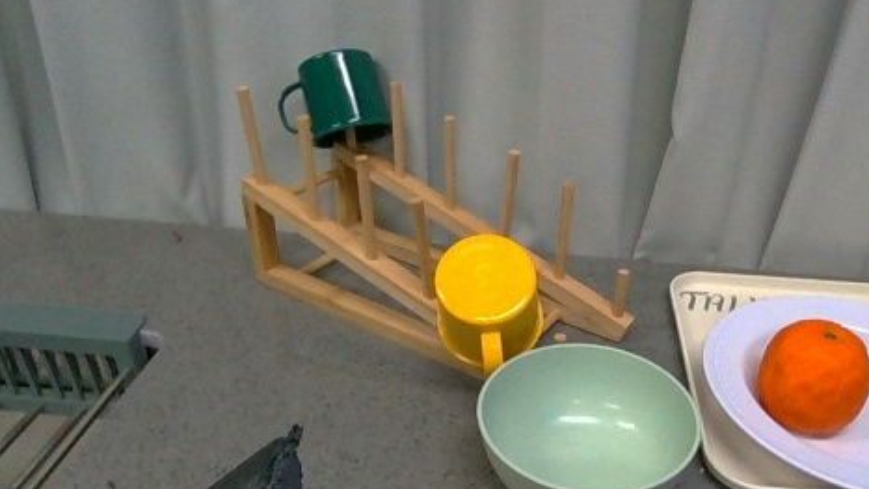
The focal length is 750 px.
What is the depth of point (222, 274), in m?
0.681
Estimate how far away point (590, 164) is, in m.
0.685
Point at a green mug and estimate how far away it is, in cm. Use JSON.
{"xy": [343, 95], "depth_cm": 63.9}
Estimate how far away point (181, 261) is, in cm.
69.7
